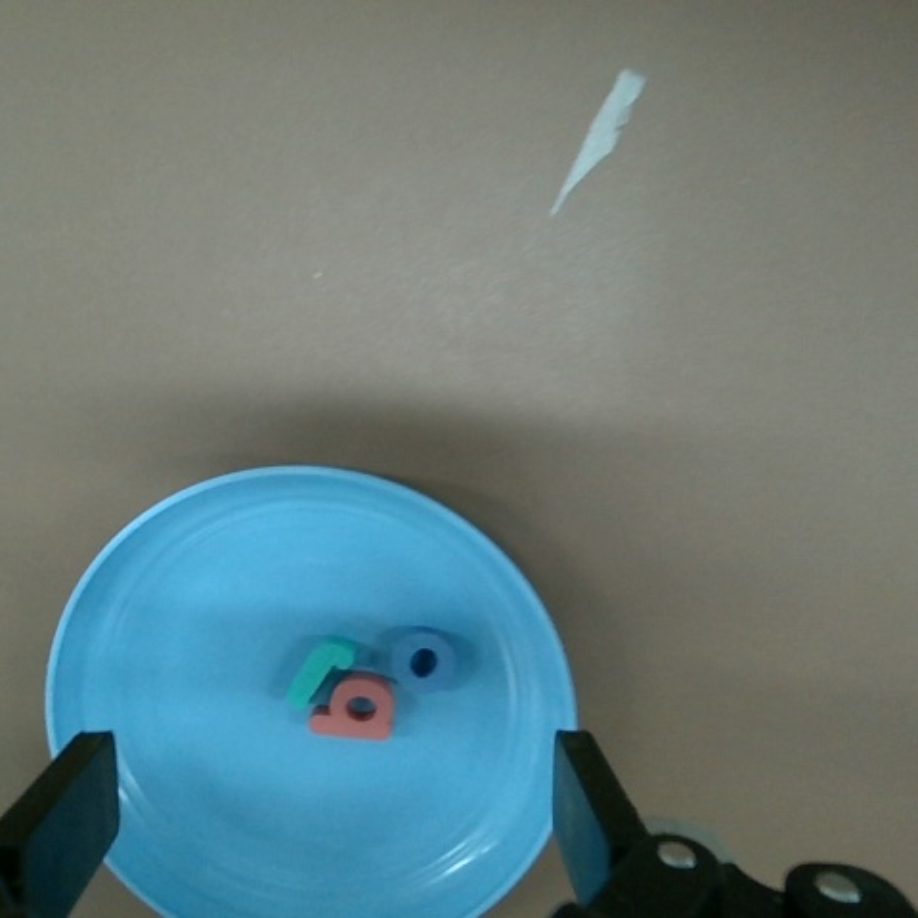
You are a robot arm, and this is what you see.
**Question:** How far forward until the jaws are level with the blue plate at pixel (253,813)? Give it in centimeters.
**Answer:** About 13.0 cm.

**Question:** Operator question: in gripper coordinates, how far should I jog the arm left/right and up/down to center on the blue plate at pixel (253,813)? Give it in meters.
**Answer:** The gripper should go 0.044 m left and 0.091 m down.

